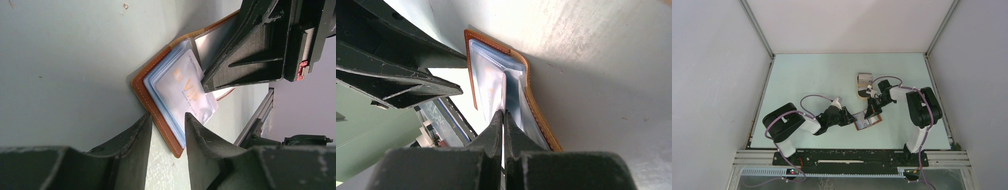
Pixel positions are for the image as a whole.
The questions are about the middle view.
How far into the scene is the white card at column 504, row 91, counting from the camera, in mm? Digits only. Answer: 132
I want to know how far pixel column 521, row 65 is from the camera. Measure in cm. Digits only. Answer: 11.8
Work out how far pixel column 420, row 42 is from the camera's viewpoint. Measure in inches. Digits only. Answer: 6.5
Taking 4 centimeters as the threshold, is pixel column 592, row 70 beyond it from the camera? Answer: Yes.
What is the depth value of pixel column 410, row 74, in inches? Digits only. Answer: 5.9
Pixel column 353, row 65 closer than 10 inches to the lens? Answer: Yes.
